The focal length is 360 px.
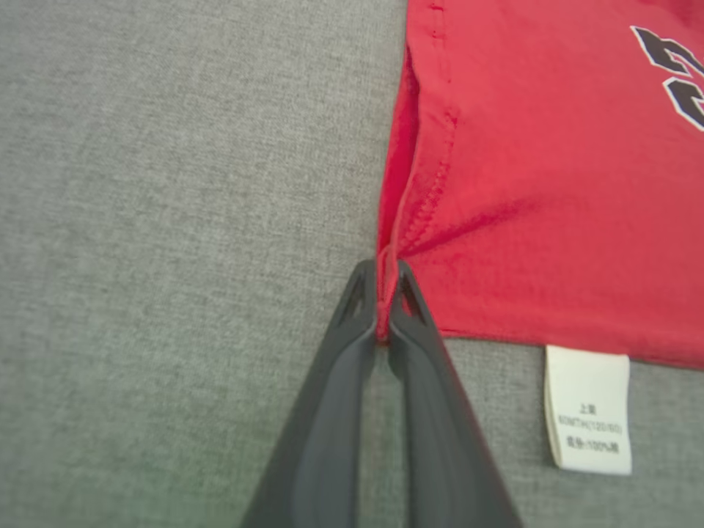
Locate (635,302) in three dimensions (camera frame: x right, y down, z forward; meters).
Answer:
(0.096, 0.013, 0.114)

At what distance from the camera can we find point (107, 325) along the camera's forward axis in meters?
0.088

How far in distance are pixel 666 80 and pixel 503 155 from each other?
0.130 metres

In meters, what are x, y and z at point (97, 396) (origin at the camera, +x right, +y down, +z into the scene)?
(-0.057, 0.030, 0.083)

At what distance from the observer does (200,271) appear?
0.315 feet

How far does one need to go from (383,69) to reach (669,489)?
0.548 ft

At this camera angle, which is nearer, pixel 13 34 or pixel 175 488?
pixel 175 488

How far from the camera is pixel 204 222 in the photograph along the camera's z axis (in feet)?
0.332

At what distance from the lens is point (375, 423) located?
0.294 feet

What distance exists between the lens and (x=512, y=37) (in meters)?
0.165

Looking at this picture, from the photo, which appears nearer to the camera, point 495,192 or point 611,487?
point 611,487

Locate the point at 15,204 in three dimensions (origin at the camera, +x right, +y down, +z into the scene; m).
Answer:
(-0.089, -0.016, 0.095)

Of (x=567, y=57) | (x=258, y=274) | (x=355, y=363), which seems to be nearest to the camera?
(x=355, y=363)

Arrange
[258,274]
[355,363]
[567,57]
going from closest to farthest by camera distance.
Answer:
[355,363] < [258,274] < [567,57]

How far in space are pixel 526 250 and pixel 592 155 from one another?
6.1 centimetres

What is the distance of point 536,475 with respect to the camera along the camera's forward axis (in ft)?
0.297

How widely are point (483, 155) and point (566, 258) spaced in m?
0.046

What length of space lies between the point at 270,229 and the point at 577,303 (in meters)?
0.099

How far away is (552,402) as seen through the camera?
0.313 feet

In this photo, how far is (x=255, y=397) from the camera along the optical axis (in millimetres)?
87

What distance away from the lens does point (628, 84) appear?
0.162 meters
